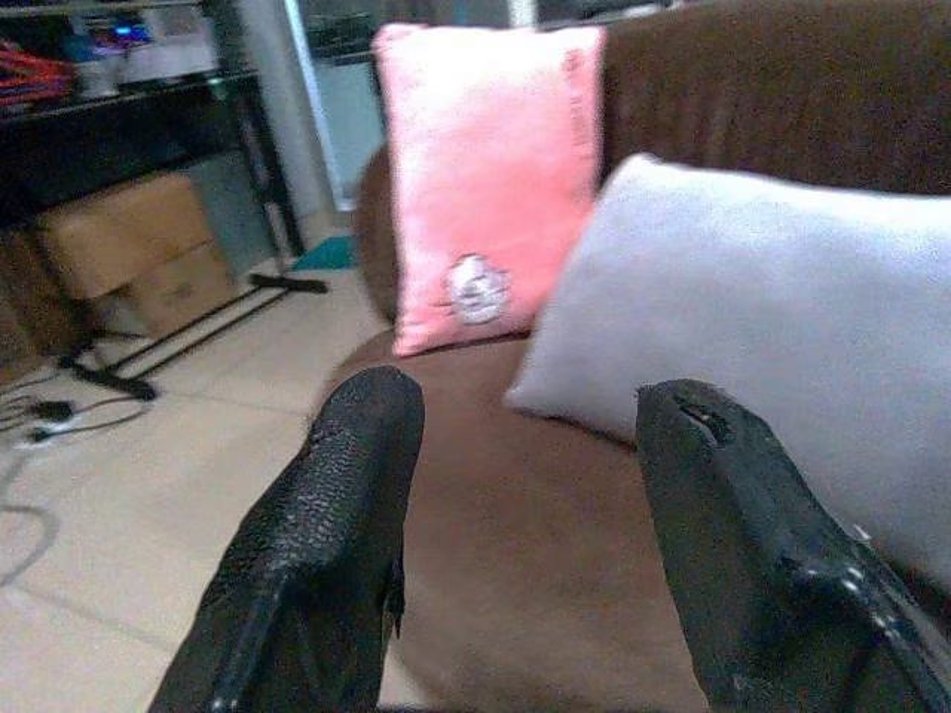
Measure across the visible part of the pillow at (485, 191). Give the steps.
Actual size ≈ 36.1 cm
Endpoints: (482, 338), (489, 30)
Size in pixels = sqrt((489 - 482)^2 + (338 - 30)^2) = 308 px
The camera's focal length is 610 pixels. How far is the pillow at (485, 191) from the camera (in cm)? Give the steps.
Depth = focal length * actual size / size in pixels = 610 * 36.1 / 308 = 71.5 cm
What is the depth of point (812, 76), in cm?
65.1
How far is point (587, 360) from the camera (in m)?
0.512
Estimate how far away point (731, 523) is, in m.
0.067
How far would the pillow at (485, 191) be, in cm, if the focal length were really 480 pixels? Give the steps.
Depth = focal length * actual size / size in pixels = 480 * 36.1 / 308 = 56.3 cm
